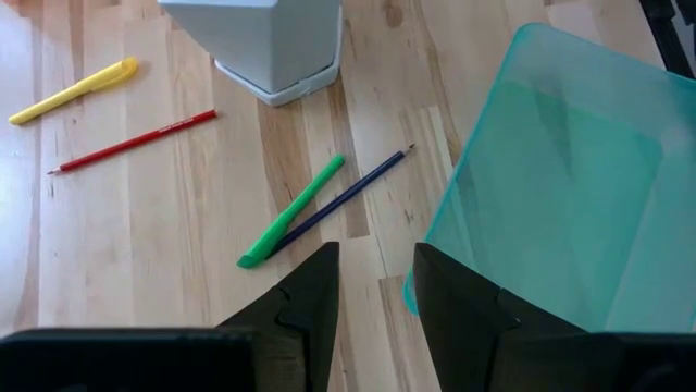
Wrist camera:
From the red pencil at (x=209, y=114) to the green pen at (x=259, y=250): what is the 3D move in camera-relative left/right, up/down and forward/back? 2.3 inches right, 5.1 inches down, 1.3 inches back
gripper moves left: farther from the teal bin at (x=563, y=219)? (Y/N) Y
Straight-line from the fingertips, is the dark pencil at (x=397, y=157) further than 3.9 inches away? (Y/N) Y
